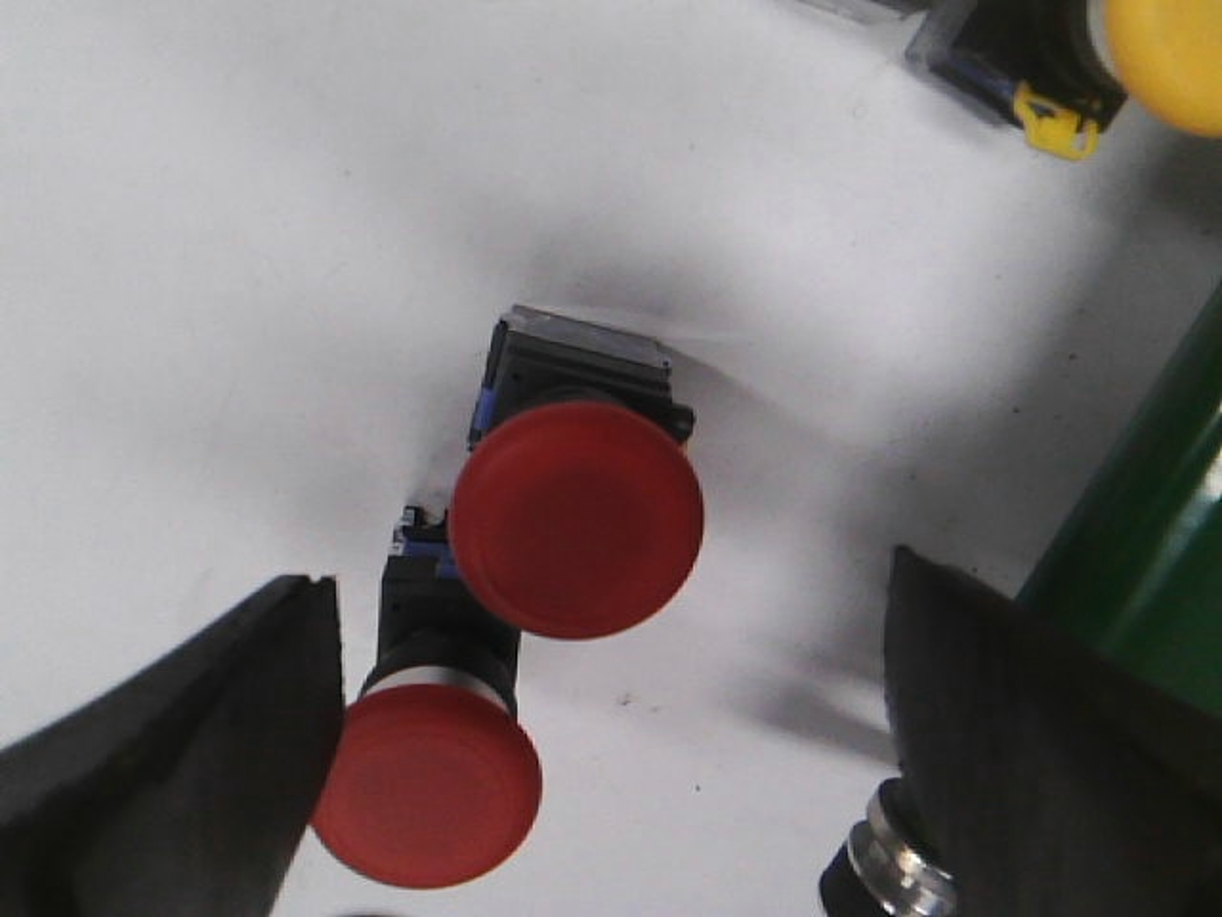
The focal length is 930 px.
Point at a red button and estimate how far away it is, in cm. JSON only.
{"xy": [579, 507], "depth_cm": 13.8}
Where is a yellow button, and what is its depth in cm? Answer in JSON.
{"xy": [1165, 42], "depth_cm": 12.4}
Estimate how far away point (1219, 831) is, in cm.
6.3
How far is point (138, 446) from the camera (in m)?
0.209
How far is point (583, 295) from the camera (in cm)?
20.4
